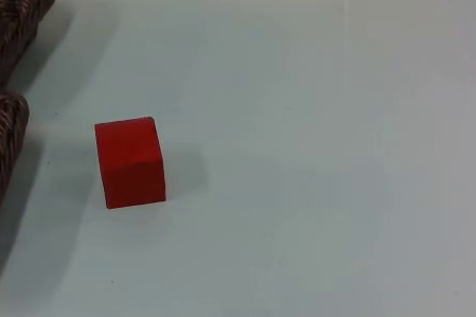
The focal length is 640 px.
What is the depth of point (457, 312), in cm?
43.8
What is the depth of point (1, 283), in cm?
47.6
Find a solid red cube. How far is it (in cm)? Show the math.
Pixel: (128, 150)
Opposite edges: (125, 121), (137, 204)
Size in pixels = √((137 − 125)² + (204 − 121)²) = 84 px
True size ≈ 6.5 cm
Distance = focal length × true size ÷ size in pixels = 640 × 6.5 ÷ 84 = 49.5 cm
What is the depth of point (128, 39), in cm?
66.6
